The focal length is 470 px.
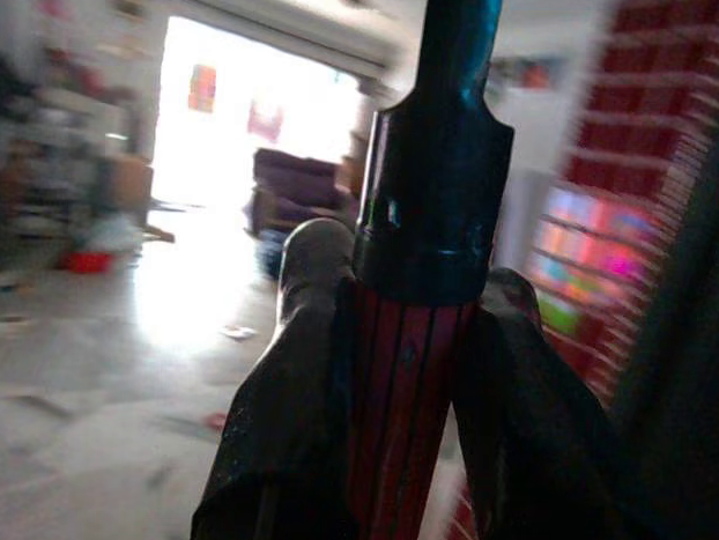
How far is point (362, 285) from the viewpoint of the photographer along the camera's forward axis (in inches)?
3.08

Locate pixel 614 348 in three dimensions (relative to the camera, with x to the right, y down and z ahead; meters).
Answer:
(0.329, 0.101, 0.598)

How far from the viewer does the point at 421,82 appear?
0.066 m

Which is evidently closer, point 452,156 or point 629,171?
point 452,156

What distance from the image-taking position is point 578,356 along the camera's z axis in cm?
62.4

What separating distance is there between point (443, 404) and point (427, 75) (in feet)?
0.180

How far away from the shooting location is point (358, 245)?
0.257 ft

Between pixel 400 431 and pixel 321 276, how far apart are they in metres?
0.031

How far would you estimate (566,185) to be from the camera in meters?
0.663

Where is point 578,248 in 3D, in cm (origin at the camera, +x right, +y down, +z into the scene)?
(30.1, -3.0, 63.9)

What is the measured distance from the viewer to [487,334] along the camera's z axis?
0.077 meters

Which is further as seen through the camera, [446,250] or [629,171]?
[629,171]

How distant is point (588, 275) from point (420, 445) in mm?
614

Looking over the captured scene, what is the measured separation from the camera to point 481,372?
0.239 feet

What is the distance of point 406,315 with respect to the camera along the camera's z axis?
0.075 m

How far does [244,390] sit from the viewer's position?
0.068 m

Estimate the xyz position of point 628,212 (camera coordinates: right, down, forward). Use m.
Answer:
(0.344, -0.074, 0.592)

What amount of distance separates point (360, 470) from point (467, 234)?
0.051m

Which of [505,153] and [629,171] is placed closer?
[505,153]
